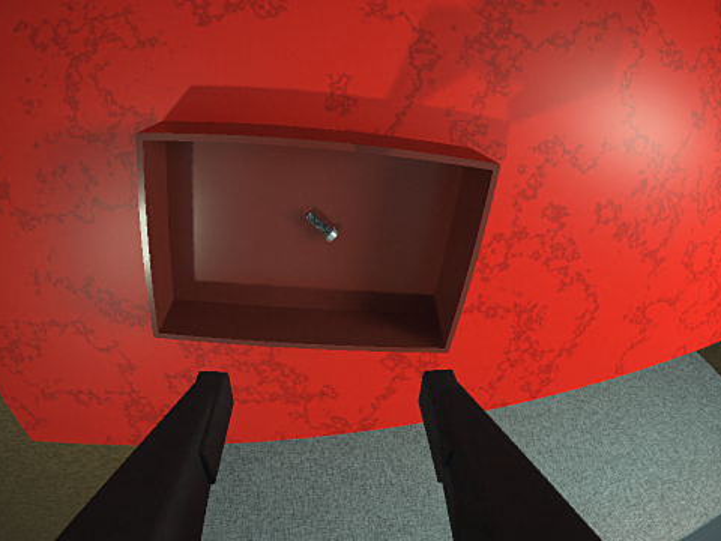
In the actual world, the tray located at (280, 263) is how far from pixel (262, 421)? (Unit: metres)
The straight-line distance between the tray located at (280, 263) and pixel (262, 421) is 0.166 m.
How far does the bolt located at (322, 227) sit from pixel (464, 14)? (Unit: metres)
The Euclidean distance from pixel (464, 14) to the bolt located at (322, 227) measures 0.168 m.
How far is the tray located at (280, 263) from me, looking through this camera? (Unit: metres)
By my estimate, the tray located at (280, 263) is 0.287 m from the camera.
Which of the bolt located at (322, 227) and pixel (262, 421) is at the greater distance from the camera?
Of the bolt located at (322, 227) and pixel (262, 421), the one with the larger depth is pixel (262, 421).
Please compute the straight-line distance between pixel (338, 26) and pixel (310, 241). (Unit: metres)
The distance of pixel (338, 26) from pixel (310, 241) is about 0.141 m.
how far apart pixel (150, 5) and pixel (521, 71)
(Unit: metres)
The vector from pixel (150, 5) to pixel (521, 71) has a length of 0.241 m.
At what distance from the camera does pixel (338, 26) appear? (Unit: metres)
The image puts pixel (338, 26) at a depth of 0.222 m.
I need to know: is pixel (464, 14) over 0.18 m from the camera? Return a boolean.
true
